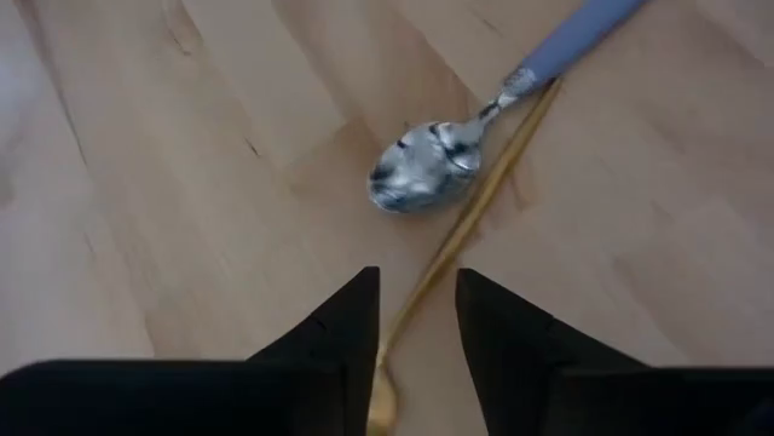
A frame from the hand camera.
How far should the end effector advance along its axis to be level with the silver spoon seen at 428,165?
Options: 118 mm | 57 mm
57 mm
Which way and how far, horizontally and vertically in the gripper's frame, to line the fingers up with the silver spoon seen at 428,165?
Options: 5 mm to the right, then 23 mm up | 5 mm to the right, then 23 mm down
5 mm to the right, then 23 mm up
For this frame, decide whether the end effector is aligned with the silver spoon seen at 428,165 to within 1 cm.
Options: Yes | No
No
